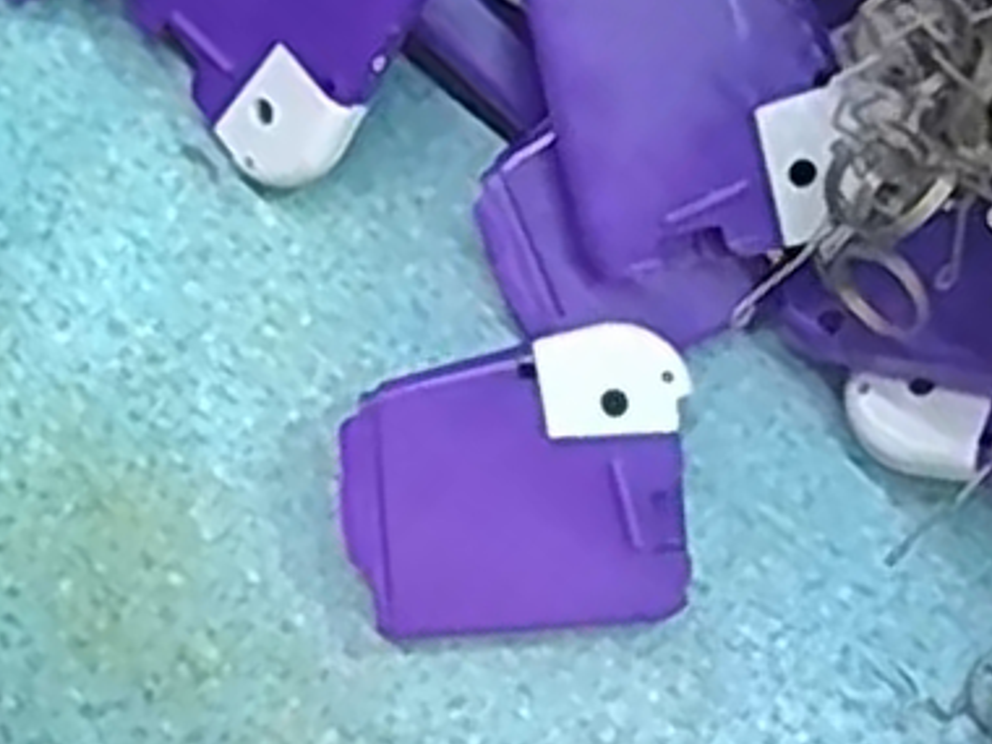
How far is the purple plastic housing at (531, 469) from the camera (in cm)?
30.8
